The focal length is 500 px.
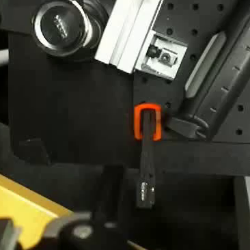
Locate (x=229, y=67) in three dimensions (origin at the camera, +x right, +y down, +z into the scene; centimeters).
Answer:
(10.9, -5.9, 51.3)

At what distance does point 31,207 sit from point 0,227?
1.600ft

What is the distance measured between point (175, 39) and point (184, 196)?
3.315ft

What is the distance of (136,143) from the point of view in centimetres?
58.3

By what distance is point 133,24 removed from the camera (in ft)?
1.756

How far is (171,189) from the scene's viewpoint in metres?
1.495

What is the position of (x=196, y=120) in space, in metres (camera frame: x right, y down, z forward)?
(0.076, -0.005, 0.526)

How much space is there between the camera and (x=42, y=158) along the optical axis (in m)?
0.599

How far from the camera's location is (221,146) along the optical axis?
566 mm

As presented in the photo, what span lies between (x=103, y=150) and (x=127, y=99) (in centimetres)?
6.7

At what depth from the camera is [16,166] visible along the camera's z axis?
1.539 meters

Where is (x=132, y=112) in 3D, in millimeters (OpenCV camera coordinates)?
(10, -14, 576)

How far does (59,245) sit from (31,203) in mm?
490

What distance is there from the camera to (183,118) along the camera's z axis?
1.742ft

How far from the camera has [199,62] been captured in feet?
1.764

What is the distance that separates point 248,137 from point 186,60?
11.2cm

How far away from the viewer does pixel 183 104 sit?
0.545 metres

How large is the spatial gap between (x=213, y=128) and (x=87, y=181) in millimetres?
1008
